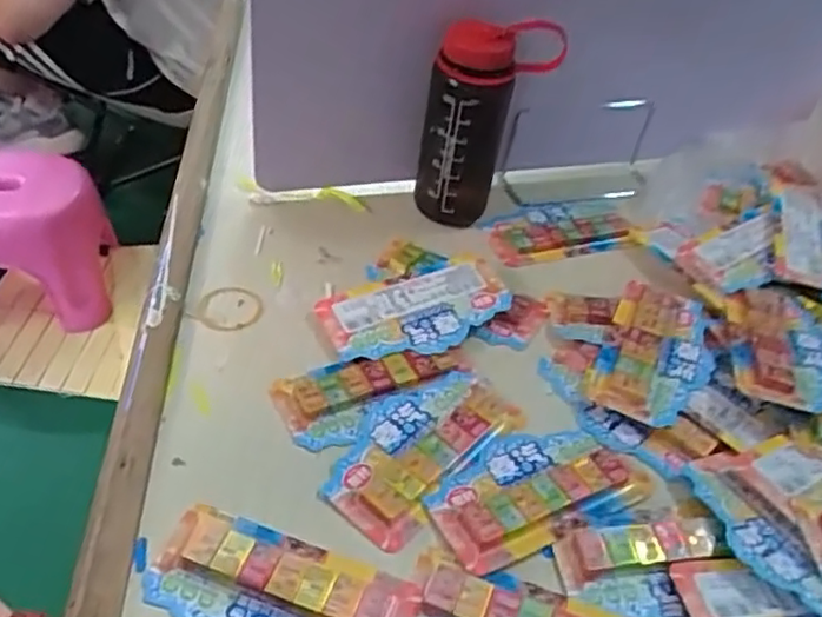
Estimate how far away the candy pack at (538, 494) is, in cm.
49.0
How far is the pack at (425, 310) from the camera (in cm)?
58.7
